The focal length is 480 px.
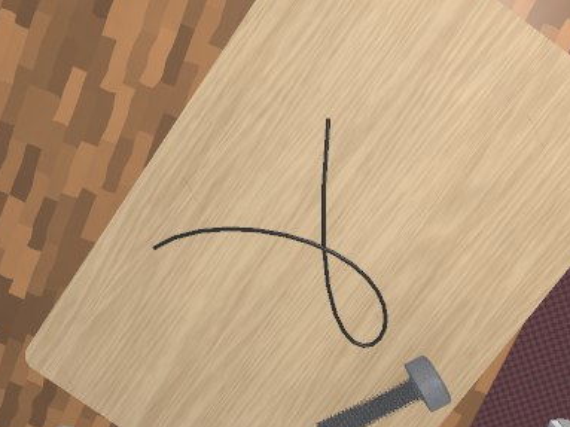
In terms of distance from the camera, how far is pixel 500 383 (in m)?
1.34

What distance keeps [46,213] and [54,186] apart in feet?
0.07

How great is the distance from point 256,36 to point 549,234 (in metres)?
0.26

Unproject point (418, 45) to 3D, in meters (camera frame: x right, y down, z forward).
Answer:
(0.094, -0.119, 0.358)

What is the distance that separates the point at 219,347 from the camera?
1.198ft

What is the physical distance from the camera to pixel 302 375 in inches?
14.50

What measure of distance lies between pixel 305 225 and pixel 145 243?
0.12m

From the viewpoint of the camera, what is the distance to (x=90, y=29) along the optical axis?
0.35 meters

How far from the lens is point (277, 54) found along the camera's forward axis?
356 millimetres

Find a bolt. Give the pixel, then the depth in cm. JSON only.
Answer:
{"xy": [407, 393], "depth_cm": 34.5}

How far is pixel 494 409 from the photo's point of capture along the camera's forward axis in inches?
52.91

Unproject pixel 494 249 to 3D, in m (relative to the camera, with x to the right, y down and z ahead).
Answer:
(0.155, 0.027, 0.367)

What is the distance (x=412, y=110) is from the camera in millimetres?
360

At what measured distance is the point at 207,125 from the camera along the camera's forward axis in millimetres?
357
